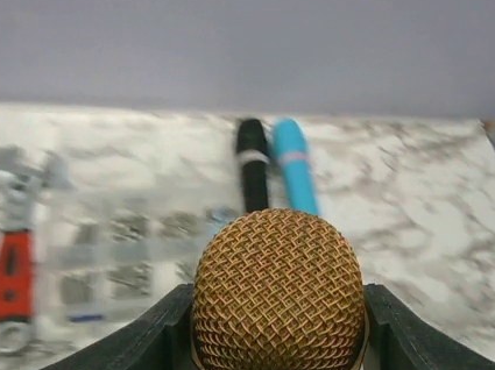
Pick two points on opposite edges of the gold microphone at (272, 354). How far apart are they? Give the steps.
Physical size ≈ 4.4 cm
Edges: (192, 347), (361, 362)
Apparent size = √((361 - 192)² + (362 - 347)²) = 170 px
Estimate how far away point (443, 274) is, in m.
0.548
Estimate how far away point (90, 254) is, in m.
0.476
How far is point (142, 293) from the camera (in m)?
0.461
